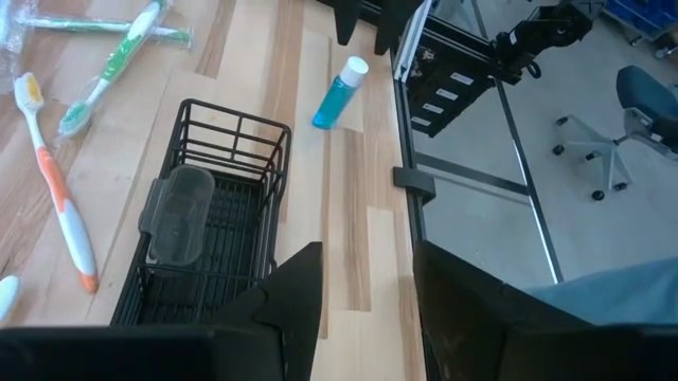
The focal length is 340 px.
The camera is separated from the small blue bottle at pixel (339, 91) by 0.351 m.
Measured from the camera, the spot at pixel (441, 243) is 1.542 m away.
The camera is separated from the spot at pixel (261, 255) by 0.285 m.
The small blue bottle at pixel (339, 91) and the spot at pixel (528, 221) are 1.853 m apart.
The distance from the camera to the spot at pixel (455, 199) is 1.715 m.
